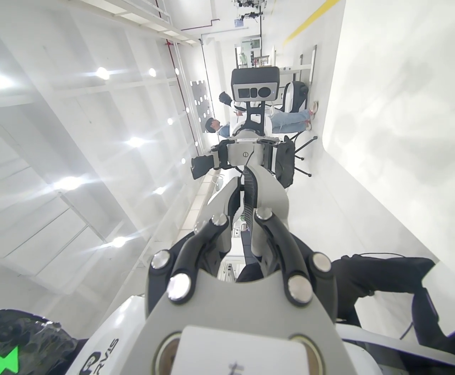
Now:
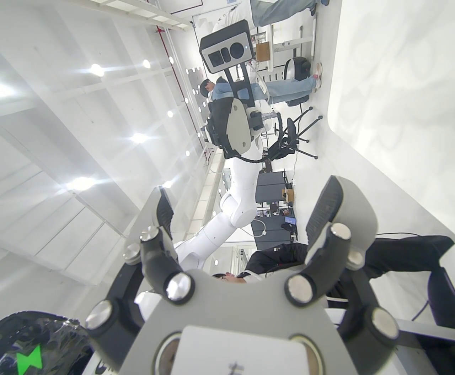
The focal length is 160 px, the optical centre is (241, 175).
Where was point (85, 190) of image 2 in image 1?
[72, 190]
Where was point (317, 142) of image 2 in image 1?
[311, 161]
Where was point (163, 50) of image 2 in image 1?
[170, 62]
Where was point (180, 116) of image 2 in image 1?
[179, 124]
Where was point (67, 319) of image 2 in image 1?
[49, 321]
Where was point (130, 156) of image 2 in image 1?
[124, 159]
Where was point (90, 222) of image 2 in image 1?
[72, 225]
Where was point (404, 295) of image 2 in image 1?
[391, 319]
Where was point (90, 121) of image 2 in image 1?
[88, 121]
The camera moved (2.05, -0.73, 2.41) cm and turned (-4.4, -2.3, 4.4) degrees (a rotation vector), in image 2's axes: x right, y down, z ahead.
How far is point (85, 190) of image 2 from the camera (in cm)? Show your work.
Match in image 1: (72, 190)
Lens distortion: small
Without the rotation = (72, 190) rotated by (4.4, 2.3, -4.4) degrees = (87, 189)
Shift in x = 87 - 85 = 2 px, too small to triangulate
Depth: about 318.5 cm
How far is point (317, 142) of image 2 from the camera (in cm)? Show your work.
Match in image 1: (311, 161)
Lens distortion: small
Without the rotation = (311, 161) rotated by (4.4, 2.3, -4.4) degrees = (318, 142)
Shift in x = 318 - 317 = 1 px, too small to triangulate
Depth: about 249.7 cm
